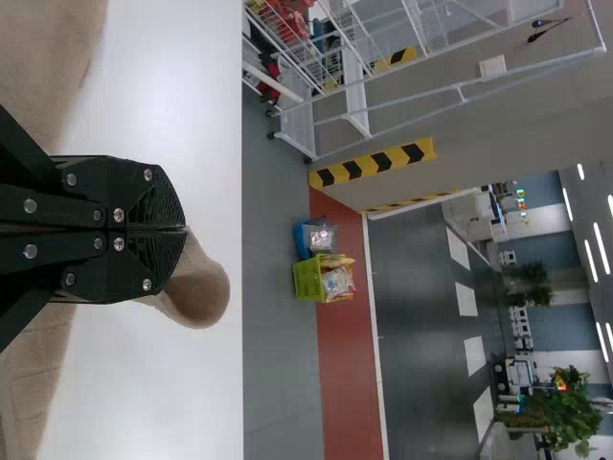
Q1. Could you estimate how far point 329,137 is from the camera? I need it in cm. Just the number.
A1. 244

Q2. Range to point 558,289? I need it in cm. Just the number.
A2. 1180

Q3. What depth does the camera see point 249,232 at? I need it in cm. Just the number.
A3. 183

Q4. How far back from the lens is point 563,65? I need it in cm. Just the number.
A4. 166

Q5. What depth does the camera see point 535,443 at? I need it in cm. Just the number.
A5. 791

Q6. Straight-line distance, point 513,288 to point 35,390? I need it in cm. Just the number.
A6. 1415

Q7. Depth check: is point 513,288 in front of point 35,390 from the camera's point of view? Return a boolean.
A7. false

